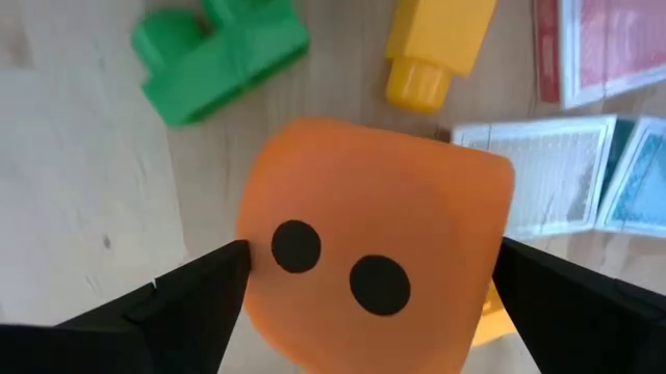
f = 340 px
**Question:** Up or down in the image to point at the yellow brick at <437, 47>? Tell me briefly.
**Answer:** I'd say up.

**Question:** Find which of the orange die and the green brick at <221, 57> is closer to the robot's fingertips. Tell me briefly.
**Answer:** The orange die is the closer one.

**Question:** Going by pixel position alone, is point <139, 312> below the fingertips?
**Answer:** Yes.

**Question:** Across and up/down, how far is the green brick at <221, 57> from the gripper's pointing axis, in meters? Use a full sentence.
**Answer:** Move the gripper 0.050 meters to the left and 0.059 meters up.

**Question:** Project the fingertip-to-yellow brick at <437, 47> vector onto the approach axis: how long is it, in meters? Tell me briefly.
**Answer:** 0.045 meters ahead.

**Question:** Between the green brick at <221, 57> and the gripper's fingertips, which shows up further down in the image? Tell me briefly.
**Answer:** In the image, the gripper's fingertips appear further down.

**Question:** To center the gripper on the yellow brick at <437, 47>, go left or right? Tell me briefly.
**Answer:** Right, no doubt.

